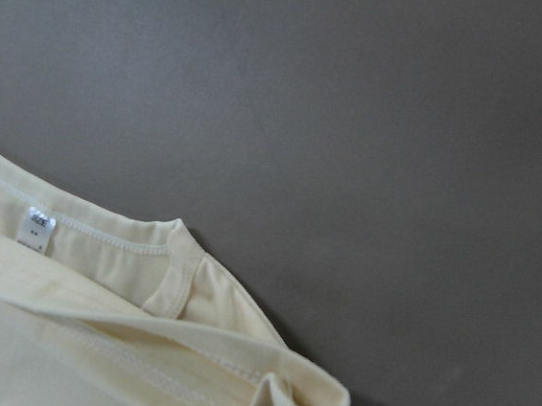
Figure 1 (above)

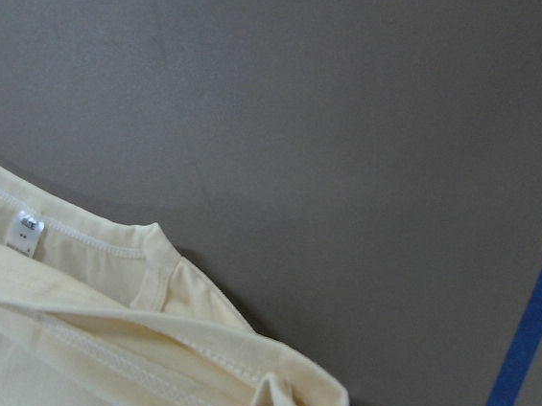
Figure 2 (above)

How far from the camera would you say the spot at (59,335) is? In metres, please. about 0.210 metres
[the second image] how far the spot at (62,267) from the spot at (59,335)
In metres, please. about 0.039 metres
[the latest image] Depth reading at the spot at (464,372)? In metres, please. about 0.195 metres
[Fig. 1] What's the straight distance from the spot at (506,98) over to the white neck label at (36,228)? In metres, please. about 0.253 metres
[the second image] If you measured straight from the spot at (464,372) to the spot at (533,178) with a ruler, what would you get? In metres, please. about 0.091 metres
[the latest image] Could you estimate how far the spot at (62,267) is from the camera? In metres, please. about 0.234 metres
